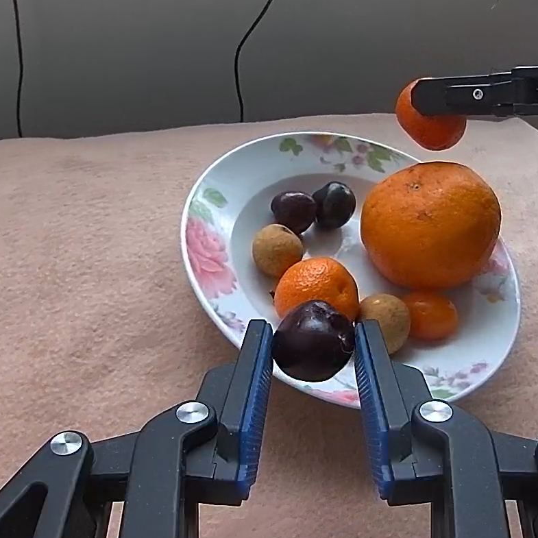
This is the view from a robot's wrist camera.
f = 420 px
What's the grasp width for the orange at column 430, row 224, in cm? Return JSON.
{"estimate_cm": 7.2}

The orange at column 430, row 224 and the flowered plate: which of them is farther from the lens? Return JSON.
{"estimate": "flowered plate"}

